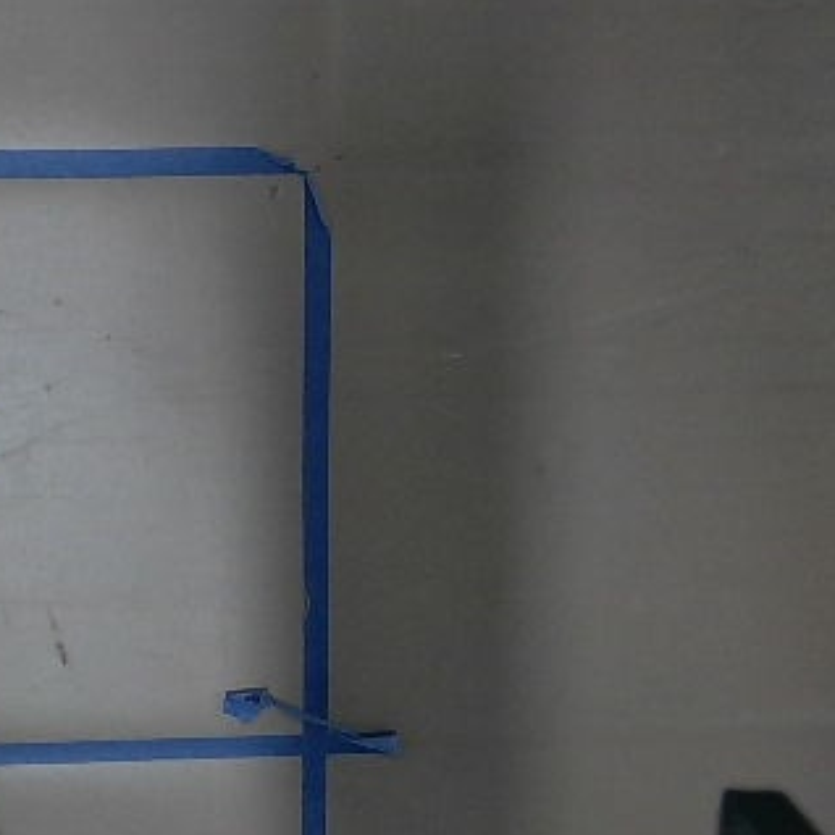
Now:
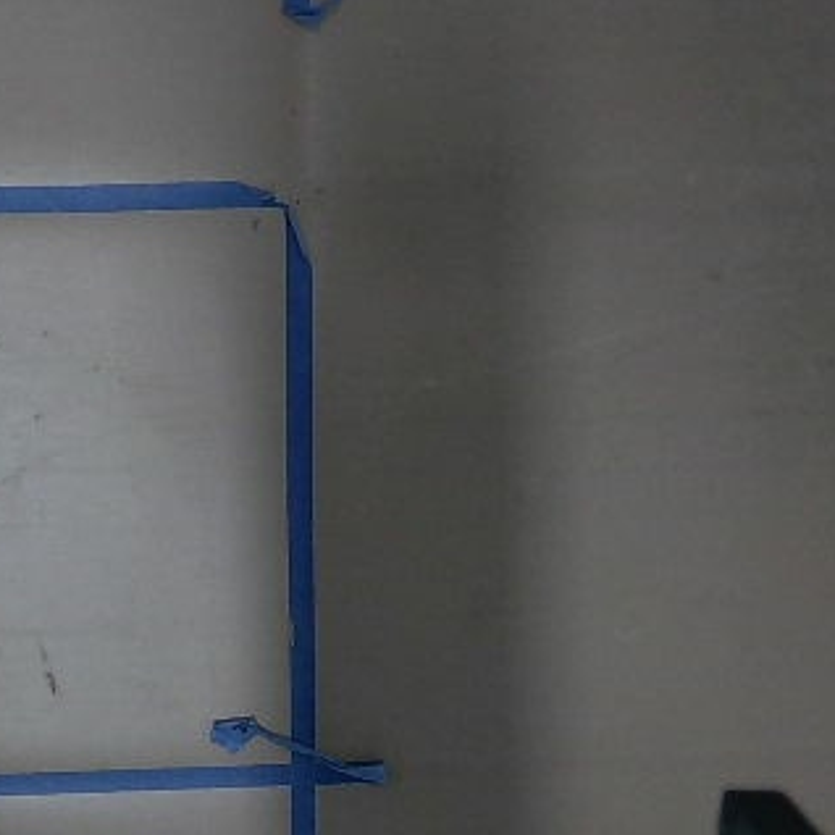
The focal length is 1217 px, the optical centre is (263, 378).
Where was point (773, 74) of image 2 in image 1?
[809, 40]
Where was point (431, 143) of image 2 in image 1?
[456, 108]
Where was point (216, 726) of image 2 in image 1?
[228, 696]
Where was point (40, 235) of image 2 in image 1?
[51, 200]
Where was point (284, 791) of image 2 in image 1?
[296, 761]
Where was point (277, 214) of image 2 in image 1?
[295, 181]
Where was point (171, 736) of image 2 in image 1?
[183, 706]
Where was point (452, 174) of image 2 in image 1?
[477, 141]
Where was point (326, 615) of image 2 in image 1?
[340, 588]
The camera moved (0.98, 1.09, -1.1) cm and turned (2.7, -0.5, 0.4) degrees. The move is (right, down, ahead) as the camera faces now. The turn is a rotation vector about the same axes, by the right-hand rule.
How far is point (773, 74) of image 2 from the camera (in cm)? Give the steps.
Match in image 1: (809, 40)
Lens distortion: small
Corrected for the turn = (809, 40) rotated by (-2.7, 0.5, -0.4) degrees = (813, 96)
Shift in x = 813 − 773 = 40 px
Pixels from centre = 813 − 263 = 550 px
Depth = (focal length × move right − pixels from centre × move ahead) ÷ shift = (1217 × 0.98 − 550 × (-1.1)) ÷ 40 = (1192.66 − (-605)) ÷ 40 = 1797.66 ÷ 40 = 44.9 cm
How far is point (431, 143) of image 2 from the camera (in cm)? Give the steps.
Match in image 1: (456, 108)
Lens distortion: small
Corrected for the turn = (456, 108) rotated by (-2.7, 0.5, -0.4) degrees = (463, 166)
Shift in x = 463 − 431 = 32 px
Pixels from centre = 463 − 263 = 200 px
Depth = (focal length × move right − pixels from centre × move ahead) ÷ shift = (1217 × 0.98 − 200 × (-1.1)) ÷ 32 = (1192.66 − (-220)) ÷ 32 = 1412.66 ÷ 32 = 44.1 cm
